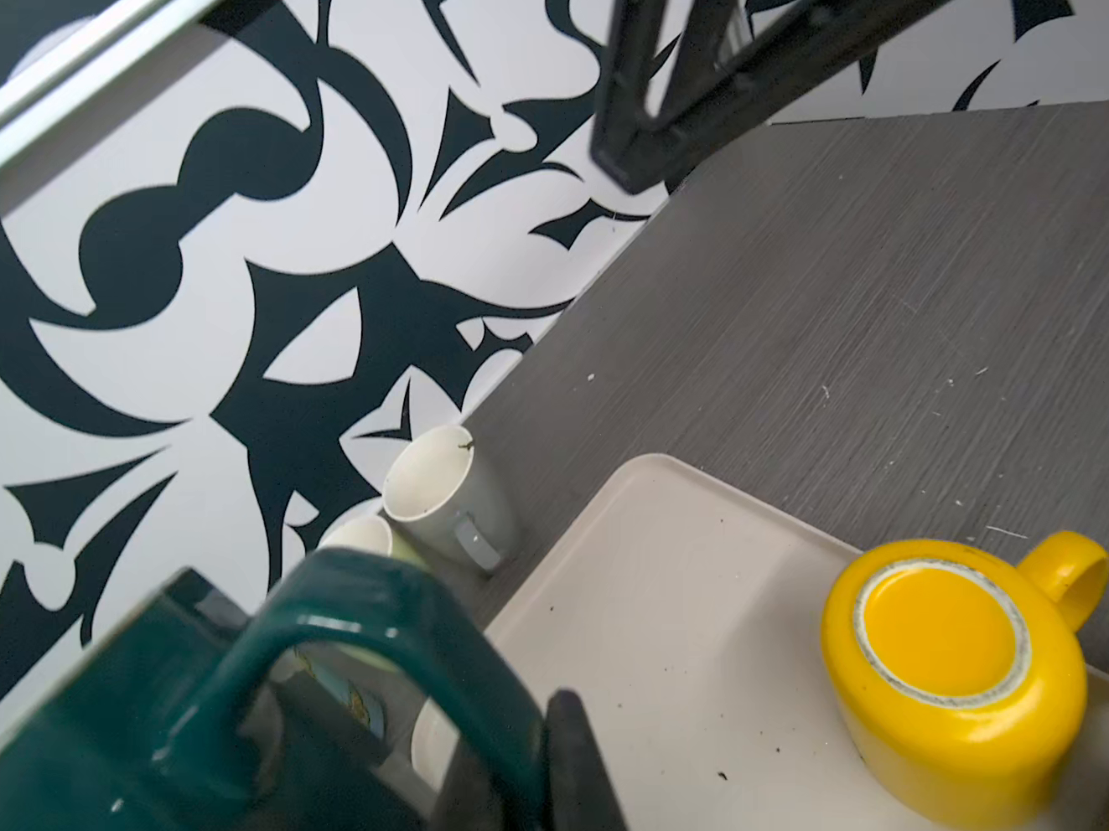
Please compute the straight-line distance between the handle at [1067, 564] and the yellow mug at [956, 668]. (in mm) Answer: 66
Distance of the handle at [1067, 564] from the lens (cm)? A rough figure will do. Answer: 21
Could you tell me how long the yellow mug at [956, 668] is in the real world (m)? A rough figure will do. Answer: 0.11
